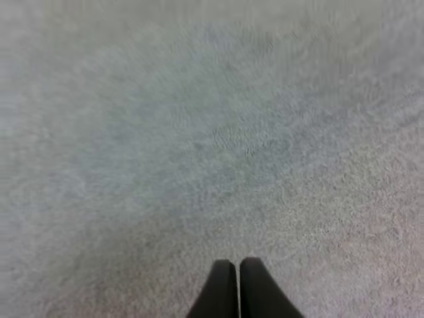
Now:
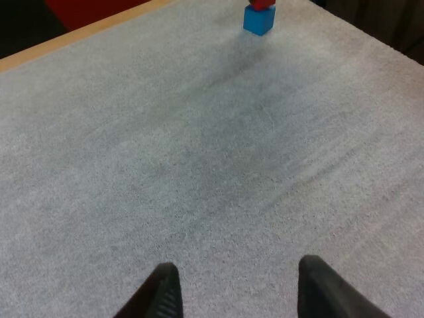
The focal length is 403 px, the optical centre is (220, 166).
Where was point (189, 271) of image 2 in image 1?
[289, 193]
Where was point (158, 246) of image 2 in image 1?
[253, 153]
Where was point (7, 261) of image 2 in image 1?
[74, 141]
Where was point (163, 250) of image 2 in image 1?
[259, 158]
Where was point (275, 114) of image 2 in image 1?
out of view
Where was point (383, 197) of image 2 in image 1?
out of view
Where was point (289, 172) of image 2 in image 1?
out of view
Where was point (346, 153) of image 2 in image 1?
out of view
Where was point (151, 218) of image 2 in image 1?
[247, 114]
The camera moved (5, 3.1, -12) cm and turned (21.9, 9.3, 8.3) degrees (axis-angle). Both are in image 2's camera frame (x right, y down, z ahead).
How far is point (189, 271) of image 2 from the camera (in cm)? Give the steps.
In image 1: (289, 193)
Lens distortion: small
Without the rotation = (289, 193) rotated by (-21.9, -9.3, -8.3) degrees = (241, 351)
Disparity in y = 351 - 271 = 80 px
Pixels from centre = 351 - 166 = 185 px
Depth = (focal length * move down - pixels from centre * move ahead) / disparity = (403 * 3.1 - 185 * (-12)) / 80 = (1249.3 - (-2220)) / 80 = 3469.3 / 80 = 43.4 cm
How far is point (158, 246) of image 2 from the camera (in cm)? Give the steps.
In image 1: (253, 153)
Lens distortion: small
Without the rotation = (253, 153) rotated by (-21.9, -9.3, -8.3) degrees = (196, 313)
Disparity in y = 313 - 246 = 67 px
Pixels from centre = 313 - 166 = 147 px
Depth = (focal length * move down - pixels from centre * move ahead) / disparity = (403 * 3.1 - 147 * (-12)) / 67 = (1249.3 - (-1764)) / 67 = 3013.3 / 67 = 45.0 cm
